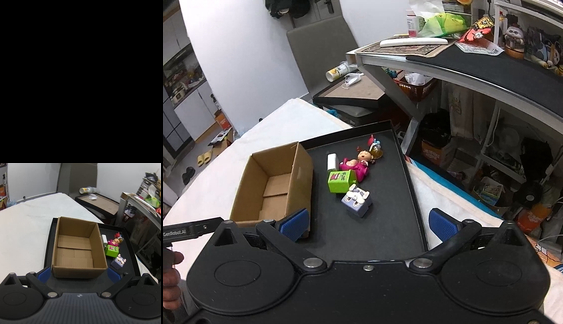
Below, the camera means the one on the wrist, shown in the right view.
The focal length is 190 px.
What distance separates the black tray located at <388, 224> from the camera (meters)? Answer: 0.335 meters.
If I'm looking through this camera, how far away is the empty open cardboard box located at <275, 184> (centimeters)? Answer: 44.2 centimeters.
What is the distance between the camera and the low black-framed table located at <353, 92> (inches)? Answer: 29.4 inches.
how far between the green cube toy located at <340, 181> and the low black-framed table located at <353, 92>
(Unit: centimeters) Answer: 51.2 centimeters.
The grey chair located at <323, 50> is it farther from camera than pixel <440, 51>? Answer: Yes.
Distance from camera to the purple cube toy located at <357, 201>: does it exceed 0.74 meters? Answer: No.
